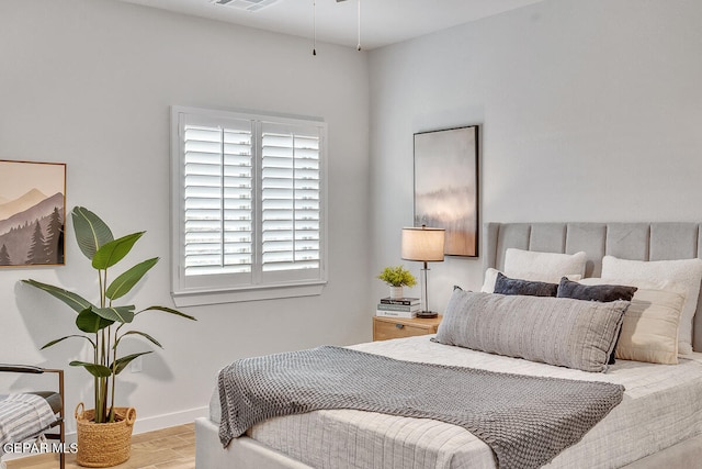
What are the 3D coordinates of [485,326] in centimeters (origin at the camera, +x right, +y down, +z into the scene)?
(67, 46, 353)

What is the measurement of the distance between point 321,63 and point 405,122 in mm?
777

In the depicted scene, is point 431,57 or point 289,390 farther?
point 431,57

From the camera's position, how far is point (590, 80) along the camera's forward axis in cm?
409

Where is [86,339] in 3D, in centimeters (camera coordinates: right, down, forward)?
(-161, 64, 428)

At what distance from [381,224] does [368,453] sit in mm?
3247

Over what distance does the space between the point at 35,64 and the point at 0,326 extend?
1500mm

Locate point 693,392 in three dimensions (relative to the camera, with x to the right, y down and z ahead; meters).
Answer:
(1.46, 0.67, 3.00)

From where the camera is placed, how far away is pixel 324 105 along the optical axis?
5359 millimetres

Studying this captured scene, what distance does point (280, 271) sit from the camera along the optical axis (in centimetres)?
510

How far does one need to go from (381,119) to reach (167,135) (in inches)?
68.3

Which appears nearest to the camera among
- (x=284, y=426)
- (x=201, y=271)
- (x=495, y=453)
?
(x=495, y=453)

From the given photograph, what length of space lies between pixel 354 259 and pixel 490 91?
172 centimetres

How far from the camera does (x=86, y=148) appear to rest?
424cm

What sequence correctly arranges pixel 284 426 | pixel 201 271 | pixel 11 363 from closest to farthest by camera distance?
1. pixel 284 426
2. pixel 11 363
3. pixel 201 271

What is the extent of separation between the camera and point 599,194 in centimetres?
405

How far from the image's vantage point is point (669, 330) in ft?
10.6

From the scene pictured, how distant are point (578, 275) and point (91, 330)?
8.76 feet

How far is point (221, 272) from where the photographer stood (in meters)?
4.79

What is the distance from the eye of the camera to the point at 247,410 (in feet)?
9.70

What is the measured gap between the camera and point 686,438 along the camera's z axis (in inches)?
117

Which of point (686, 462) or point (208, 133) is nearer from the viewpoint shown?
point (686, 462)

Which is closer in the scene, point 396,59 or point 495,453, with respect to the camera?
point 495,453
